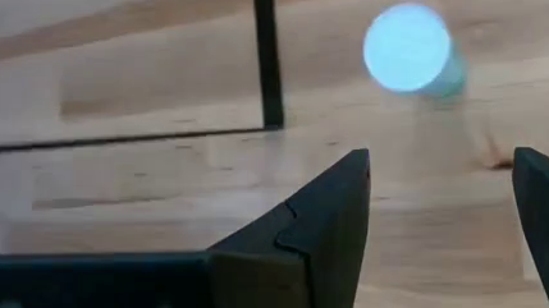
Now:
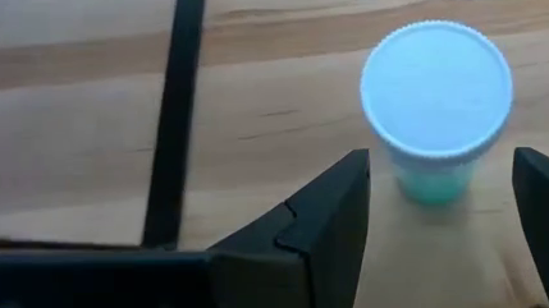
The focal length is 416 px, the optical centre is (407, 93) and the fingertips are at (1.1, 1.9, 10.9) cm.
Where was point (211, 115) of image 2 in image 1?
[290, 40]
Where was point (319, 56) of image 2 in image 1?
out of view
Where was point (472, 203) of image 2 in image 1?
[467, 93]
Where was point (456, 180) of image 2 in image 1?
[451, 81]
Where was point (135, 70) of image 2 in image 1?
[233, 10]
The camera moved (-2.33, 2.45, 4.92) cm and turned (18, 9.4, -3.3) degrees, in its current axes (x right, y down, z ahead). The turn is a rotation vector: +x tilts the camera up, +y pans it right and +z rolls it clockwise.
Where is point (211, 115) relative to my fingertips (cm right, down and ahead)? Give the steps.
Match in image 1: (290, 40)
Lens distortion: small
Corrected for the turn = (290, 40) rotated by (-18, -9.4, 3.3) degrees = (210, 164)
Shift in y = 164 - 115 = 49 px
Pixels from centre = 164 - 93 = 71 px
Depth = (focal length · move down - pixels from centre · move ahead) / shift = (416 · 2.45 - 71 · 4.92) / 49 = (1019.2 - 349.32) / 49 = 669.88 / 49 = 13.7 cm
Right of the camera = (x - centre x) · depth / focal length = (211 - 407) · 13.7 / 416 = -6.5 cm
Down from the camera = (y - centre y) · depth / focal length = (115 - 93) · 13.7 / 416 = 0.7 cm
From the fingertips = (right, down, depth) - fingertips = (-6.5, 0.7, 13.7) - (1.1, 1.9, 10.9) = (-7.6, -1.2, 2.8) cm
Is that point where the fingertips would close? no
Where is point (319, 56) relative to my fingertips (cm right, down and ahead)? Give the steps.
Match in image 1: out of view, so can't triangulate
Depth ≈ 14.8 cm
Right of the camera = (x - centre x) · depth / focal length = (319 - 407) · 14.8 / 416 = -3.1 cm
Down from the camera = (y - centre y) · depth / focal length = (56 - 93) · 14.8 / 416 = -1.3 cm
From the fingertips = (right, down, depth) - fingertips = (-3.1, -1.3, 14.8) - (1.1, 1.9, 10.9) = (-4.2, -3.2, 3.9) cm
Is that point where the fingertips would close? no
